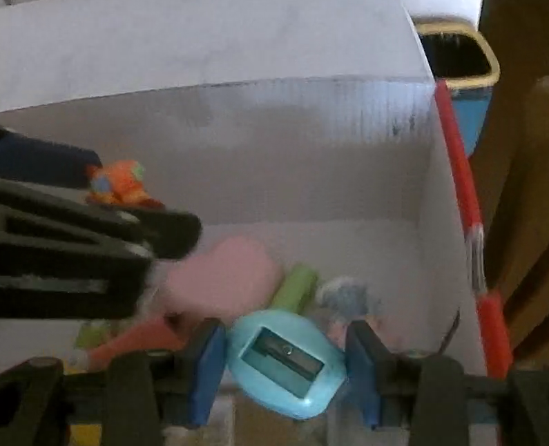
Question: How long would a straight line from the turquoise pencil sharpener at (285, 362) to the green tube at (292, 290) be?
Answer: 5.2 inches.

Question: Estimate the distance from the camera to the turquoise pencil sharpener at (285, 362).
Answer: 5.1 inches.

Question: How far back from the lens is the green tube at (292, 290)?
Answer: 10.3 inches.

